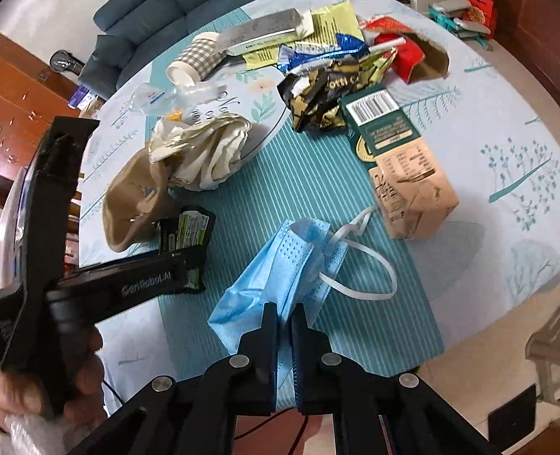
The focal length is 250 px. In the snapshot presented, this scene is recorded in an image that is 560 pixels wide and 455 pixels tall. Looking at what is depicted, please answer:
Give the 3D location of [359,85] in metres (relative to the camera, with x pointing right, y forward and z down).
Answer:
(0.068, 0.186, -0.125)

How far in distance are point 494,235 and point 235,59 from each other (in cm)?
41.7

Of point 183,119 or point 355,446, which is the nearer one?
point 355,446

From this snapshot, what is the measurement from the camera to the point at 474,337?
141mm

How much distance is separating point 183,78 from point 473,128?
15.30 inches

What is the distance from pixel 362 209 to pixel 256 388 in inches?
6.66

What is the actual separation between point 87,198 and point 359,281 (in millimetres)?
480

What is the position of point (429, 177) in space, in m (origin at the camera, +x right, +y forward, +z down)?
(0.102, 0.147, -0.036)

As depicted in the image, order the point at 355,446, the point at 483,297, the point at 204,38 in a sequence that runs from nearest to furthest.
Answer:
the point at 355,446 < the point at 483,297 < the point at 204,38

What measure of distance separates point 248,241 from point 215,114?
7.16 inches

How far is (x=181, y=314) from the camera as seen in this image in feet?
0.753

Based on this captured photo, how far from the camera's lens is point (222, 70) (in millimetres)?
331

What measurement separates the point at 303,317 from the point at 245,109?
25.8cm

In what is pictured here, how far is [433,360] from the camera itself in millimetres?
148

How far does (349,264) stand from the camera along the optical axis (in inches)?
7.56

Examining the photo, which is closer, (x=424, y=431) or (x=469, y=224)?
(x=424, y=431)

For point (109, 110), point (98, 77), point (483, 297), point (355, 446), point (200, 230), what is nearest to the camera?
point (355, 446)

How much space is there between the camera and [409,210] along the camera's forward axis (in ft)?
0.489

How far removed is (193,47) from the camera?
0.301 metres

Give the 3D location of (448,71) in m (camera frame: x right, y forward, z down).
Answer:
(0.200, 0.206, -0.192)

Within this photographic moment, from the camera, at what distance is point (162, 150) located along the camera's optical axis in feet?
0.765

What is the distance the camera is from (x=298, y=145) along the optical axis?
0.784ft

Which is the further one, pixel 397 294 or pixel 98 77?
pixel 98 77
